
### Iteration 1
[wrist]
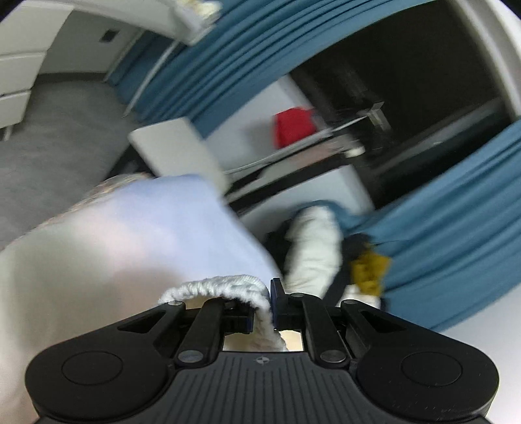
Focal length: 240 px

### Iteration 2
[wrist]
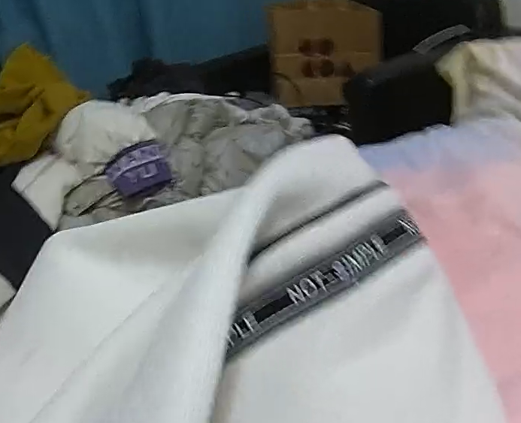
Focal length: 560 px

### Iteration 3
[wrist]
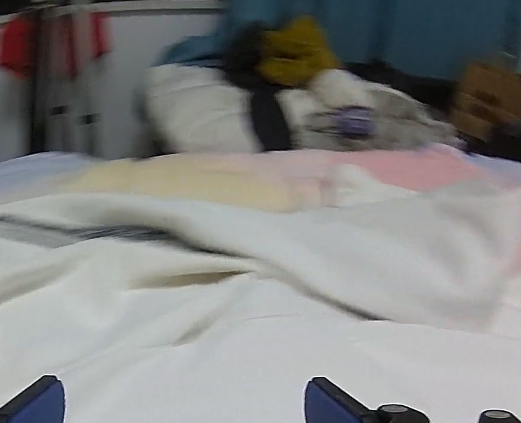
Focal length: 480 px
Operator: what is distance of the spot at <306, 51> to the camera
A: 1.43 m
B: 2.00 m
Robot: A
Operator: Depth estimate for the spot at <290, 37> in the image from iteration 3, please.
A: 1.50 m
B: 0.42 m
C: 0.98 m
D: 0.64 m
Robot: A
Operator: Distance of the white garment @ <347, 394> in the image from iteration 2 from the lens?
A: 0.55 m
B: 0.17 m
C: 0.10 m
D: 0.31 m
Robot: B
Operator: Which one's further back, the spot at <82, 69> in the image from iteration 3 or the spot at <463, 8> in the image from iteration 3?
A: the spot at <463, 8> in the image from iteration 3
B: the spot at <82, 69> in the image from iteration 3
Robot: A
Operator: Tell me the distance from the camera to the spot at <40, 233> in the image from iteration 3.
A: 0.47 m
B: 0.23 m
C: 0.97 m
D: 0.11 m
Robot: A
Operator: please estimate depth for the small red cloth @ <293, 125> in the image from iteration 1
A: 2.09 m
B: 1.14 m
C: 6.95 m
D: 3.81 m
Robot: B
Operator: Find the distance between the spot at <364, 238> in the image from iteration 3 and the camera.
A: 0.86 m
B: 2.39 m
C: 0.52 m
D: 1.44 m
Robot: C
